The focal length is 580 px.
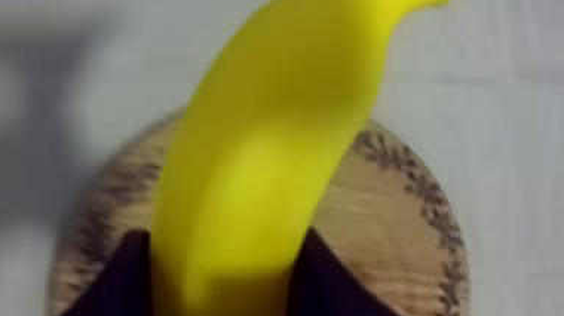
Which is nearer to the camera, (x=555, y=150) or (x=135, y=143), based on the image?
(x=135, y=143)

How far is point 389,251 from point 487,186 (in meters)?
0.11

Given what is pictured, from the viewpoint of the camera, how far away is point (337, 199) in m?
0.44

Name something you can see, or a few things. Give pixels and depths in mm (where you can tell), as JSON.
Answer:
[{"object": "wooden board", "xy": [398, 247], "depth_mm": 450}, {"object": "banana", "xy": [284, 155]}]

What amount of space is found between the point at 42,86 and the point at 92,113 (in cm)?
4.1

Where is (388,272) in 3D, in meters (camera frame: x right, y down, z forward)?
(0.086, 0.091, 0.448)

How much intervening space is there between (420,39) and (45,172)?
12.68 inches

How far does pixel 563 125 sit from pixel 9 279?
1.668 ft

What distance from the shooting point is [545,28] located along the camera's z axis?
52.7cm

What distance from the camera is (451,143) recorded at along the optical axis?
18.85 inches

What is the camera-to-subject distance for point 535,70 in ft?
1.70

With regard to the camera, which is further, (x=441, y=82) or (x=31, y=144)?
(x=441, y=82)

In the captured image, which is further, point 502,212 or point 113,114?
point 502,212

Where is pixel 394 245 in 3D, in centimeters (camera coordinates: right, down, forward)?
(9.0, 6.9, 44.9)

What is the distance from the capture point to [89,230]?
375mm

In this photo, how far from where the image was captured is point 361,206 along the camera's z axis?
44.4 centimetres

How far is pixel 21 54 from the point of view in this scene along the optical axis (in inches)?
14.63

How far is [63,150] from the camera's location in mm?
379
